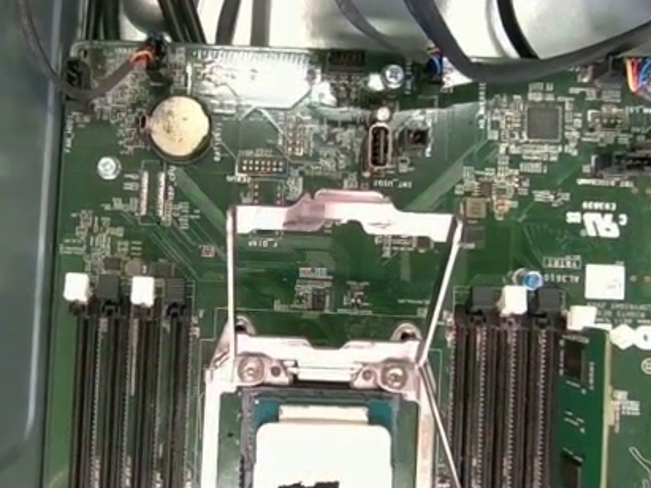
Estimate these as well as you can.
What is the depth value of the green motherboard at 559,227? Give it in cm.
Around 21.8 cm.
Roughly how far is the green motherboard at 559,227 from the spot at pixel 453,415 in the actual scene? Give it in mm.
Around 73 mm.
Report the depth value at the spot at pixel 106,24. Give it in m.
Around 0.221 m.
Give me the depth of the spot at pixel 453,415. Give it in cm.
Around 21.0 cm.
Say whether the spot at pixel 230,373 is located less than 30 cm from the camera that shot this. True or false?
True.
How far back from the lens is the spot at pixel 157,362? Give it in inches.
Around 7.9 in.
